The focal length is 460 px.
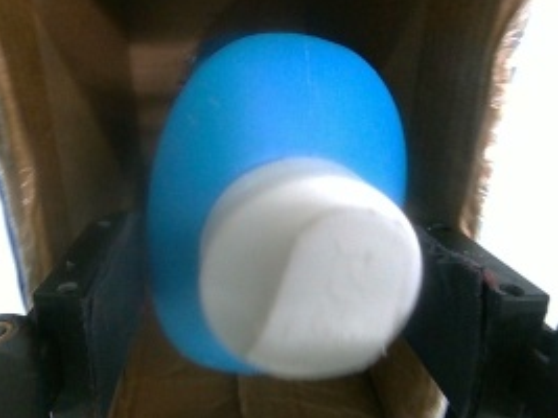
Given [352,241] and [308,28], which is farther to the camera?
[308,28]

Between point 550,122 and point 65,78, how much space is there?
0.876ft

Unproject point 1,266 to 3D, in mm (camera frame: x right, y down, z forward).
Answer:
(-172, 36, 260)

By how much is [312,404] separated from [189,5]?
19.1 centimetres

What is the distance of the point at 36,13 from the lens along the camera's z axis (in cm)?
9.5

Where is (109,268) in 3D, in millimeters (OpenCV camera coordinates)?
(-29, 10, 74)

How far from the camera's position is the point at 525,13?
0.089 m

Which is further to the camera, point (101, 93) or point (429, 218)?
point (101, 93)

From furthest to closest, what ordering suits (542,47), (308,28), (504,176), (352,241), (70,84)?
1. (504,176)
2. (542,47)
3. (308,28)
4. (70,84)
5. (352,241)

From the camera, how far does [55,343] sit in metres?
0.065

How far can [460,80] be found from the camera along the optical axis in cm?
10.1

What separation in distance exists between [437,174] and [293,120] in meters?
0.034

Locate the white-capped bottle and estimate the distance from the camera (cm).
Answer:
[279,237], 6.5 cm

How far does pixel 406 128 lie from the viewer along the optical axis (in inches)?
4.82

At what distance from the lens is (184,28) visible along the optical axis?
0.227 m

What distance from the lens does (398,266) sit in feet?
0.224

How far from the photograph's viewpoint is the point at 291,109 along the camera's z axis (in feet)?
0.251
